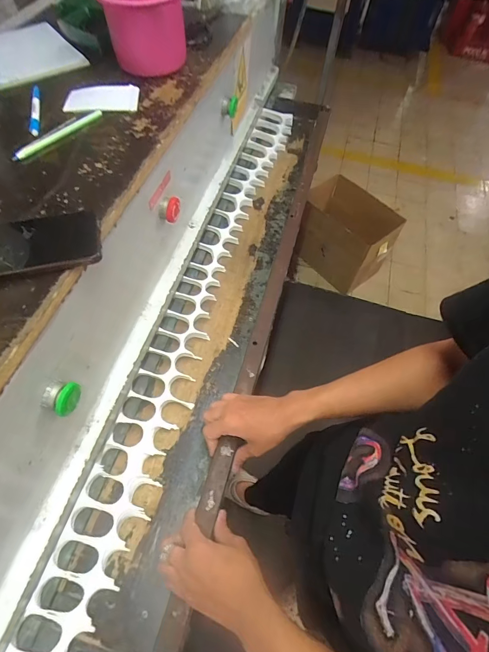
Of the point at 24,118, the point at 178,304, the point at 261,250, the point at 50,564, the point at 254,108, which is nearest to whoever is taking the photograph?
the point at 50,564

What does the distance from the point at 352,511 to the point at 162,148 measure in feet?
1.720

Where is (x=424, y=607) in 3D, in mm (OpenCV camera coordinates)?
(139, 217, 277)

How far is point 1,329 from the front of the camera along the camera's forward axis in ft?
1.098

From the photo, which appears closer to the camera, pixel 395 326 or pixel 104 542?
pixel 104 542

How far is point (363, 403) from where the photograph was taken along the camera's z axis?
0.473 m

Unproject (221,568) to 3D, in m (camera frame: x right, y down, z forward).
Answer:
(-0.026, 0.272, 0.403)

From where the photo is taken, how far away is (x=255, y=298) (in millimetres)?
707

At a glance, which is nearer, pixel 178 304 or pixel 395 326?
pixel 178 304

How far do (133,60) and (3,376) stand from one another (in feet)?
1.818

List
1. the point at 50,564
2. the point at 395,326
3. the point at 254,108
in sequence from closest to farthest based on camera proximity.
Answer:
the point at 50,564
the point at 254,108
the point at 395,326

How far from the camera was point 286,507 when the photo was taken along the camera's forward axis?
3.749ft

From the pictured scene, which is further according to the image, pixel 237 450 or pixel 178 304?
pixel 178 304

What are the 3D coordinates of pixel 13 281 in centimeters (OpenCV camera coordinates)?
(-23.4, -4.5, 36.5)

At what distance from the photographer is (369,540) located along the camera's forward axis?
355 mm

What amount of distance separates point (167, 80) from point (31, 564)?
0.721 metres

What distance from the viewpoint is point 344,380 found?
0.496m

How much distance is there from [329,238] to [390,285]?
424mm

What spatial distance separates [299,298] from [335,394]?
138.4 cm

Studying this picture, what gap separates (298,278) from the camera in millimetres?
2058

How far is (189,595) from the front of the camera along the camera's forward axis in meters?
0.409

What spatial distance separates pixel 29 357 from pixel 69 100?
40.0 cm

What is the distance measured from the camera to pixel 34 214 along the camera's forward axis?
0.410 metres
